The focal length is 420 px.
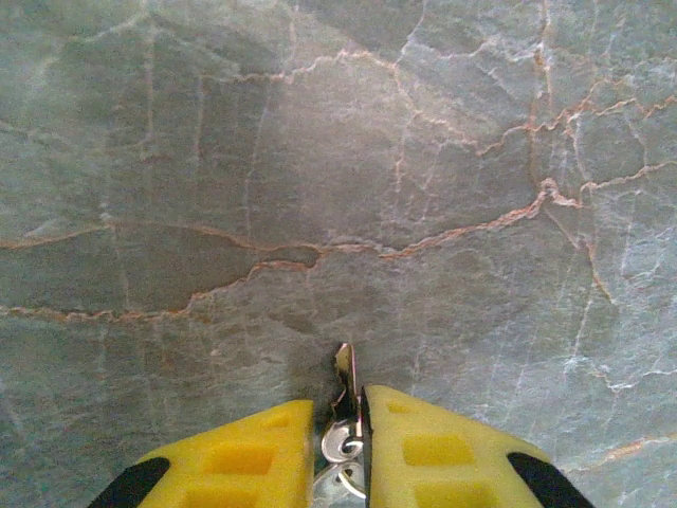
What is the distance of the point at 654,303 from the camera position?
119mm

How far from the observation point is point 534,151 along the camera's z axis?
8.9 cm

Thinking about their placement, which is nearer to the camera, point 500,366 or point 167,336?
point 167,336

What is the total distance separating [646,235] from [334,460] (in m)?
0.099

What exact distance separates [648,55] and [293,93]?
0.263 ft

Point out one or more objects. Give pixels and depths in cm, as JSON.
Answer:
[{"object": "key", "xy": [346, 436], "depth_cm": 9.7}]

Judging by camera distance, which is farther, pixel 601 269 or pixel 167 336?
pixel 601 269

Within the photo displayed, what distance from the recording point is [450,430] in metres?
0.072

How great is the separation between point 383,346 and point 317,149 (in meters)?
0.046

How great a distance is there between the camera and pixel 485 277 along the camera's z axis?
9.6 centimetres

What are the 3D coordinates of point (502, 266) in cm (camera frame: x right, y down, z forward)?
(4.0, 0.3, 9.7)

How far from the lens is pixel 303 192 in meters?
0.076

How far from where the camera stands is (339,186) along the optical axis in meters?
0.078

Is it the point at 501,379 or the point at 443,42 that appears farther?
the point at 501,379

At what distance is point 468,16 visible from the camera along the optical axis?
7.5 centimetres

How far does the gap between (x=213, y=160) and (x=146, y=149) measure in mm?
10

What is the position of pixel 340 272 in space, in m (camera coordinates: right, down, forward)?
(0.001, 0.004, 0.084)

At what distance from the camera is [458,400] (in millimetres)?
107
